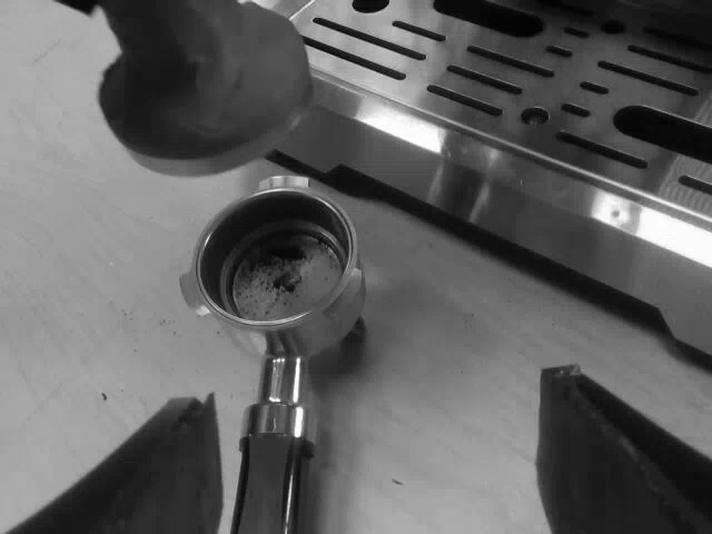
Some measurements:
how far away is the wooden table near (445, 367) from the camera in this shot Roughly 10.9 in.
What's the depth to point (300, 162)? Approximately 14.1 in.
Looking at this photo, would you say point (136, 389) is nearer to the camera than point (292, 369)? No.
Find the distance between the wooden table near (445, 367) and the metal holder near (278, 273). I get 3.1 in.
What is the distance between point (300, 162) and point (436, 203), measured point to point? About 3.8 in apart.
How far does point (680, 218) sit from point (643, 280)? Estimated: 1.0 in.
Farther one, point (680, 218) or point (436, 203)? Point (436, 203), by depth.
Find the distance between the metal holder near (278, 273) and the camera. About 10.2 in from the camera.
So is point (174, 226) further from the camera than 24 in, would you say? No.
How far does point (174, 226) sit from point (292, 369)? 5.4 in
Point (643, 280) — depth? Somewhere near 9.8 in.
